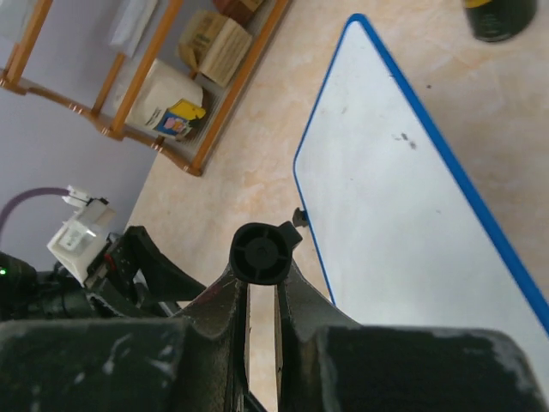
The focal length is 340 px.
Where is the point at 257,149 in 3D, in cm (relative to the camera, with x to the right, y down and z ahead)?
(-2.6, -9.3, 53.0)

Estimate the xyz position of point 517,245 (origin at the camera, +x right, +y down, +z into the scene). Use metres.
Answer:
(0.207, 0.031, 0.282)

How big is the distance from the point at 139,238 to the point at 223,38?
1.217ft

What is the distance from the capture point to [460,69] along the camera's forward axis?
35.2cm

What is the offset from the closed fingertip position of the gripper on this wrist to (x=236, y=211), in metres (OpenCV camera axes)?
(-0.056, -0.016, 0.378)

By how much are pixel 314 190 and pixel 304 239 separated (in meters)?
0.078

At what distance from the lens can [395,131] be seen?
0.234m

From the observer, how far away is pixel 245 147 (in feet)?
1.808

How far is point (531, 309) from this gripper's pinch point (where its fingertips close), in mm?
125

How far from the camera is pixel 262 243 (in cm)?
8.7

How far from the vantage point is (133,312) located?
1.086 ft

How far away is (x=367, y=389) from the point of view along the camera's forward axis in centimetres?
3.2

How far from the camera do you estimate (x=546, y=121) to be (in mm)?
291

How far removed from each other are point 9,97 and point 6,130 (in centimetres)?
5.8

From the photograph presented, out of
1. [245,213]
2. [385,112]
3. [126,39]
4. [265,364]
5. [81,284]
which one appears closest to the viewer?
[385,112]

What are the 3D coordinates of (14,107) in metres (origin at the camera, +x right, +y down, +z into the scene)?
(-0.466, -0.181, 0.594)

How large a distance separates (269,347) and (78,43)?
631 mm

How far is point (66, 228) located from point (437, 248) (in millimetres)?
298

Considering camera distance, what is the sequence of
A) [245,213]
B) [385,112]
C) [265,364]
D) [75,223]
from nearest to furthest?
[385,112] < [75,223] < [265,364] < [245,213]

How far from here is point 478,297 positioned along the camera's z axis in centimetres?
18.3

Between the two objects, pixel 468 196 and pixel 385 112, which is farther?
pixel 385 112

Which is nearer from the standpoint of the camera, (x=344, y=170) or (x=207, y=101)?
(x=344, y=170)

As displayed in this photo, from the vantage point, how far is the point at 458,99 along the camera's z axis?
0.345 metres

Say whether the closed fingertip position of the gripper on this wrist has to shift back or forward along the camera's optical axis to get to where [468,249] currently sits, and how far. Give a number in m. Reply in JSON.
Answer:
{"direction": "forward", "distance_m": 0.034}

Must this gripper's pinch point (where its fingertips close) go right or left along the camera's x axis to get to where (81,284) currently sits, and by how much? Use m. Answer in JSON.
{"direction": "left", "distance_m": 0.182}

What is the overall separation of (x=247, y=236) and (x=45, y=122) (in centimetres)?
71.3

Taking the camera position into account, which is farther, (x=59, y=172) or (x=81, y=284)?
(x=59, y=172)
